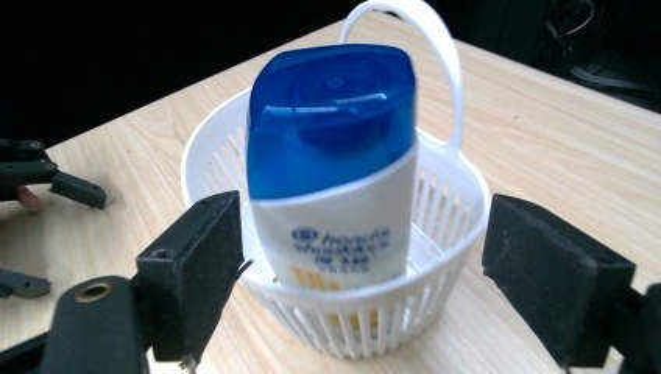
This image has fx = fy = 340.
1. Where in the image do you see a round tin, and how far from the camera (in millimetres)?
Not in view.
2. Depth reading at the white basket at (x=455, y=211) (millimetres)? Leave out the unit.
189
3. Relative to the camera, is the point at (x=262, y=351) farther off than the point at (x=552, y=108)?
No.
